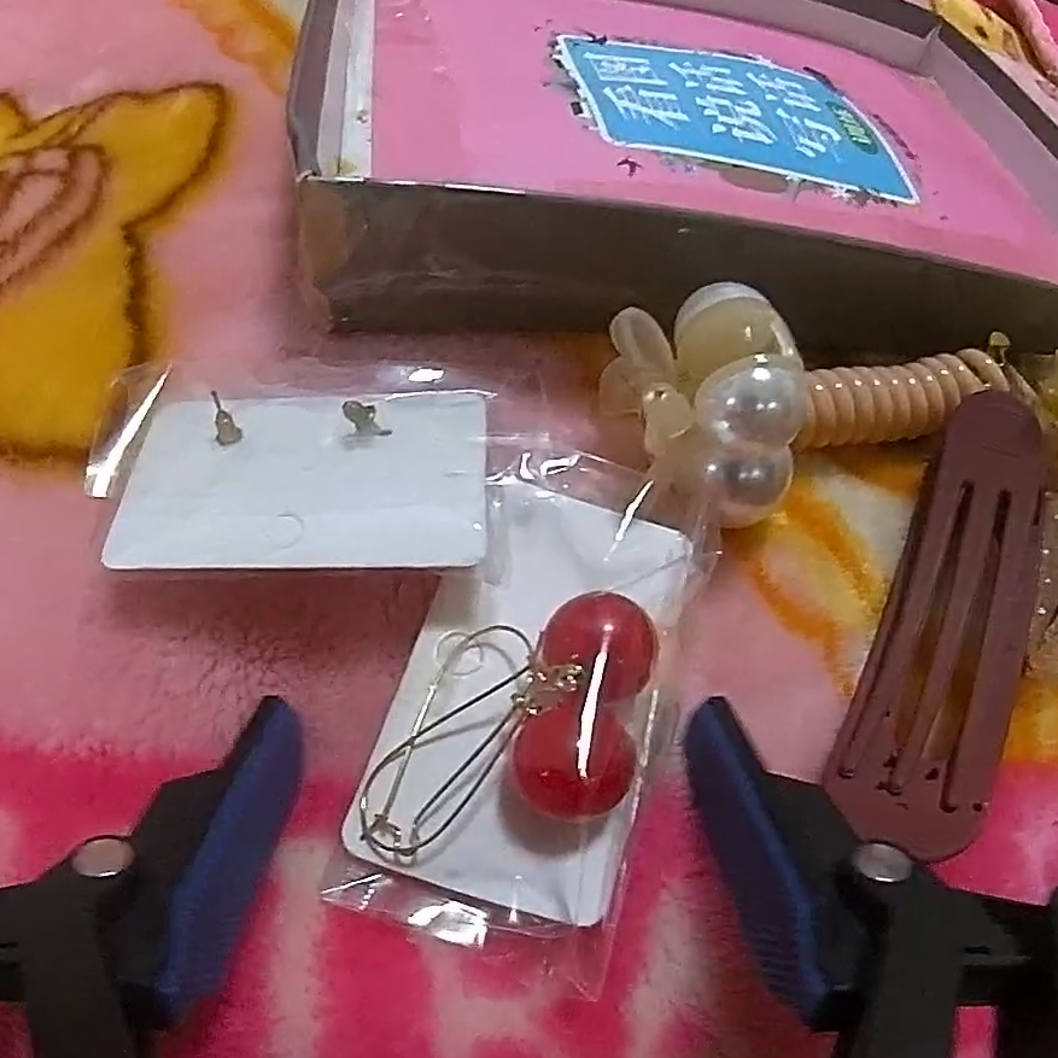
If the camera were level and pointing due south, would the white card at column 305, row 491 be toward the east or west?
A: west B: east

B: east

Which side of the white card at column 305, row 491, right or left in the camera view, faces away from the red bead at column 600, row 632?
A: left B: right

A: left

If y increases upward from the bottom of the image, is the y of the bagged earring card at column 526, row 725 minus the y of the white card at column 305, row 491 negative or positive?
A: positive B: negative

B: negative

